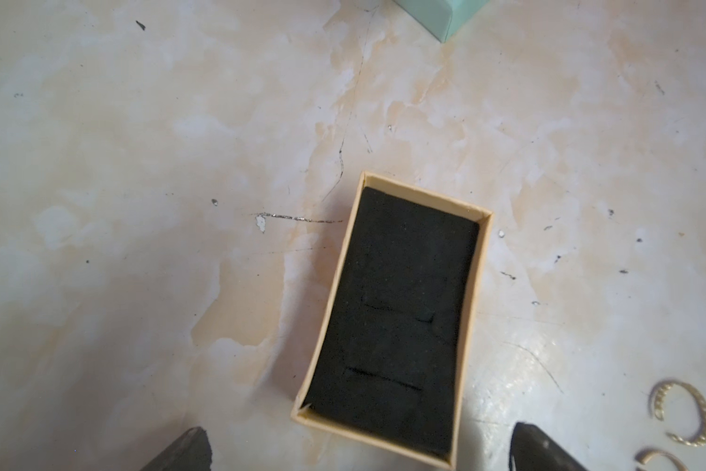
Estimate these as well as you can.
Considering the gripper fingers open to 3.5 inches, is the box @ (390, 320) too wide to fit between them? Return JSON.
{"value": false}
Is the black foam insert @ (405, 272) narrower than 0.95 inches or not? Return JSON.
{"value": false}
